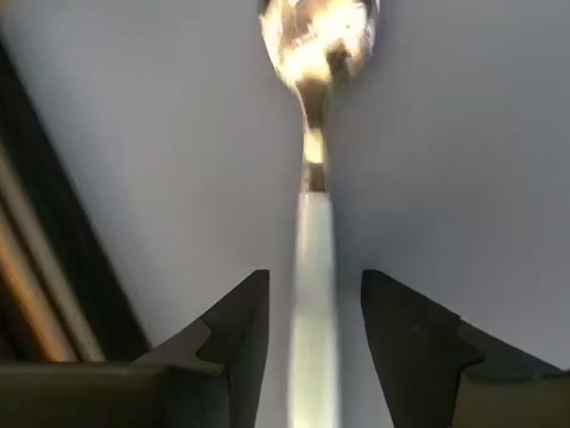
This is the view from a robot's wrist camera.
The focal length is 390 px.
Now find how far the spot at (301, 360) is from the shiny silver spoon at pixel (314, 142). 6.3 cm
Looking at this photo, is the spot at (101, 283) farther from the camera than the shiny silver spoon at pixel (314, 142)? yes
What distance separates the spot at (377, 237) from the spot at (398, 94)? 3.6 cm
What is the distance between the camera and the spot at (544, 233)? 9.1 cm
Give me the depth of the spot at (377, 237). 10.2 cm
